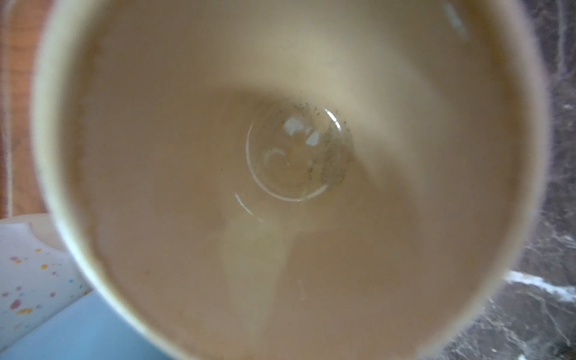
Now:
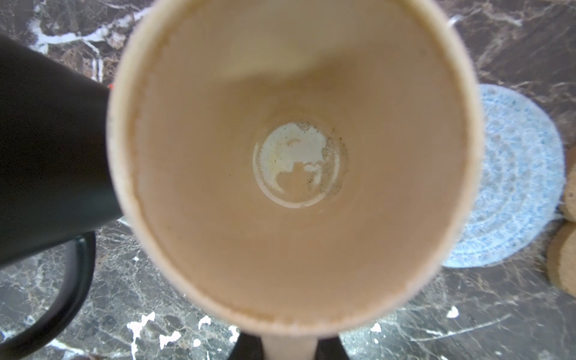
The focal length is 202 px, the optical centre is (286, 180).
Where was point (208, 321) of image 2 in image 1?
out of view
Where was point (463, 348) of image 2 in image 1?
out of view
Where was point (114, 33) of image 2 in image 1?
out of view
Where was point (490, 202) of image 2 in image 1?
out of view
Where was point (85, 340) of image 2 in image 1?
out of view
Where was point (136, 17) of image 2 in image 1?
out of view
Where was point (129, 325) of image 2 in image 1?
out of view
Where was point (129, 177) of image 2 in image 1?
moved
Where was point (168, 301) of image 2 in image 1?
out of view
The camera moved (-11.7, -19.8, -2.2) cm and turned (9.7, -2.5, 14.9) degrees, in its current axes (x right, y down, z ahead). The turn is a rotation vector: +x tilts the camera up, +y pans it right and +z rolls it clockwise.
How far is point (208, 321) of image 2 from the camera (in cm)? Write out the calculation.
Match in image 1: out of view, so can't triangulate
Depth by eye: about 15.7 cm
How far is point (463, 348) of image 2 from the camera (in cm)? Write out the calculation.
Match in image 1: out of view, so can't triangulate
Depth by eye: about 14.0 cm
